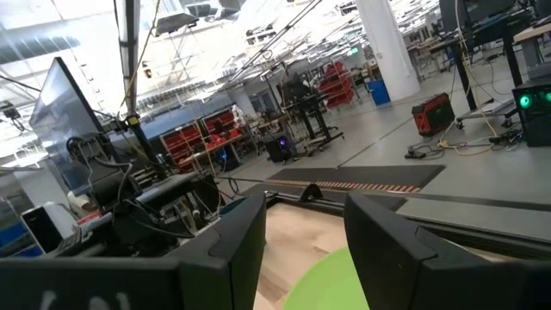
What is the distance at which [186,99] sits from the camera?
192.82 inches

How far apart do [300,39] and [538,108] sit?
391.1 cm

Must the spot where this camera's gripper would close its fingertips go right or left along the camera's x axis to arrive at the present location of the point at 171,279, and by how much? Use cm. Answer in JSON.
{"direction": "left", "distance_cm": 2.5}

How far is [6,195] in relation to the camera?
4.052m

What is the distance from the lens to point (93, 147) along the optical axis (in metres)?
0.649

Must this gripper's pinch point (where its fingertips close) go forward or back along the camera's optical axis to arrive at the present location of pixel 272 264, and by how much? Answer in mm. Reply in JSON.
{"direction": "forward", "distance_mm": 419}

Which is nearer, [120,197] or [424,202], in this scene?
[120,197]

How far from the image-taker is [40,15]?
2.902m

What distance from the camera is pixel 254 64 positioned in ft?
16.967

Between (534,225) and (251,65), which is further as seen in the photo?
(251,65)

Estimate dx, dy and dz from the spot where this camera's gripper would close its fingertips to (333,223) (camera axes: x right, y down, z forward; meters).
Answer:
(0.102, 0.119, 0.464)

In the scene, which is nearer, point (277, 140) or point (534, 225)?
point (534, 225)

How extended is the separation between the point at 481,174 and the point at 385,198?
27.03 inches

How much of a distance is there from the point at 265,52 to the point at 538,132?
4157 millimetres

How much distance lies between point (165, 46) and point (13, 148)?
258.2 centimetres

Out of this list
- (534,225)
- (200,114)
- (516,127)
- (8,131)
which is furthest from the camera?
(200,114)

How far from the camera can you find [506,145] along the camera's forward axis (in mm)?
2218

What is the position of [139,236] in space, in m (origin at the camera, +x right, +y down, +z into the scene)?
(-0.257, 0.147, 0.510)

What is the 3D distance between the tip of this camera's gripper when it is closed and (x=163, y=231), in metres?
0.536

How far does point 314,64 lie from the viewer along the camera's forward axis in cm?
540.8

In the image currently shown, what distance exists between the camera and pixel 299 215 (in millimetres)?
682

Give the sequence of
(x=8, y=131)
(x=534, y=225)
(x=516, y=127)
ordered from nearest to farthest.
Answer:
1. (x=534, y=225)
2. (x=516, y=127)
3. (x=8, y=131)

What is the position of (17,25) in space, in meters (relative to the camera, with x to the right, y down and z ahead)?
(-2.703, -1.355, 2.849)

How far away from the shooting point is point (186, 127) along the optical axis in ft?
15.878

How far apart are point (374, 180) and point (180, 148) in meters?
3.404

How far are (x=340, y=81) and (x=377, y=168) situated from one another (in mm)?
2849

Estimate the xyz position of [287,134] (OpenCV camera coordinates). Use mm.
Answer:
(150, -369, 4726)
